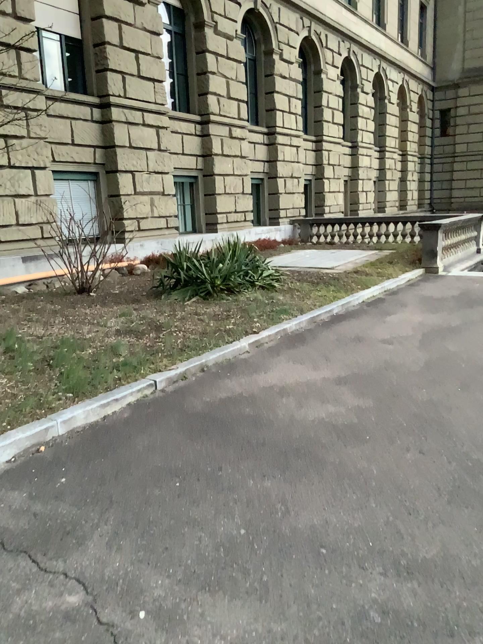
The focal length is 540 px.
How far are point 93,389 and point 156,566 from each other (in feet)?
7.15

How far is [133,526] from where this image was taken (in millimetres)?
2617

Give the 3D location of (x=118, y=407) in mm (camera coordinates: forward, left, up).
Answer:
(4094, 934, -708)

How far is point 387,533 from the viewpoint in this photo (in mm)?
2537

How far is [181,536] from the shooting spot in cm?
254

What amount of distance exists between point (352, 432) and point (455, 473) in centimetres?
73

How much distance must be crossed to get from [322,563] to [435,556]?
0.51 metres

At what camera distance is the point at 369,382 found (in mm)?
4539

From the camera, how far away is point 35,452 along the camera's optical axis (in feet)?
11.2

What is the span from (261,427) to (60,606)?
1864 millimetres

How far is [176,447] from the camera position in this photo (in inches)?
135

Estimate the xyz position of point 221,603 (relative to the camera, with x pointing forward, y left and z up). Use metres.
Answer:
(2.11, 0.08, -1.14)

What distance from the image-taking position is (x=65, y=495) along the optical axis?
289 centimetres

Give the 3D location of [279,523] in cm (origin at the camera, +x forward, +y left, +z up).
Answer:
(263, -19, -102)

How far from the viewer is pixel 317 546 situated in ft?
8.05

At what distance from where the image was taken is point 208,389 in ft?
14.6

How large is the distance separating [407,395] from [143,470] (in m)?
2.21
